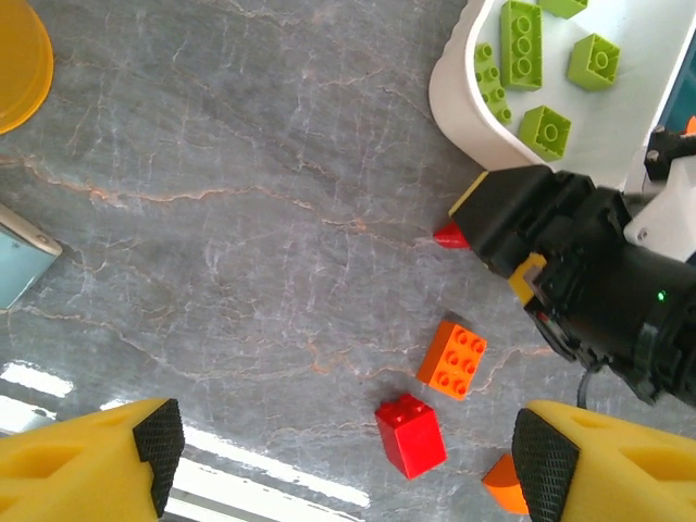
1. Would the red brick located at [411, 434] be to the left of the fingers in this picture?
no
2. gripper close to the orange brick located at [452, 358]: should it move right or left to back off?
left
